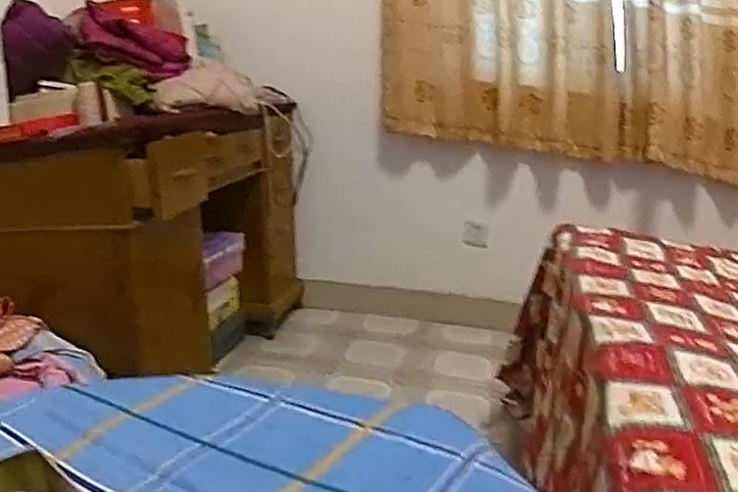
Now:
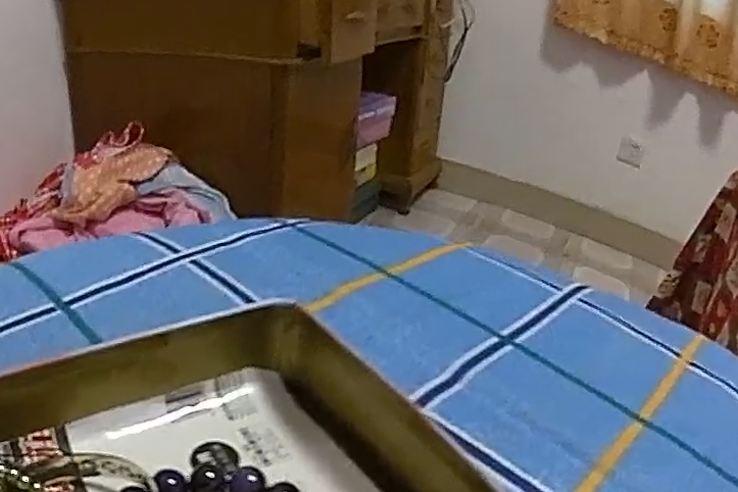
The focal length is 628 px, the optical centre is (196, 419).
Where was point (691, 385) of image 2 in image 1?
[367, 445]
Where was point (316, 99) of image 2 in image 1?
[158, 254]
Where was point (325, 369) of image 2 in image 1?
[58, 486]
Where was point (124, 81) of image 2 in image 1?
out of view
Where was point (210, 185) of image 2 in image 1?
[76, 345]
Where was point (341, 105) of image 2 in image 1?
[184, 254]
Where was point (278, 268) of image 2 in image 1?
[53, 423]
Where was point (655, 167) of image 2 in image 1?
[501, 242]
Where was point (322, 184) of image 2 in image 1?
[179, 328]
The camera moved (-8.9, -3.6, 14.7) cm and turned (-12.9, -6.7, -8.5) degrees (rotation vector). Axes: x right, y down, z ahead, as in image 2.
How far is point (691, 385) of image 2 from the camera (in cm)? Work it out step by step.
Match in image 1: (367, 445)
Lens distortion: too large to triangulate
Depth ≈ 24.8 cm
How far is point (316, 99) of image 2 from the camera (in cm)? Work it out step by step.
Match in image 1: (158, 254)
Lens distortion: too large to triangulate
Depth ≈ 108.6 cm
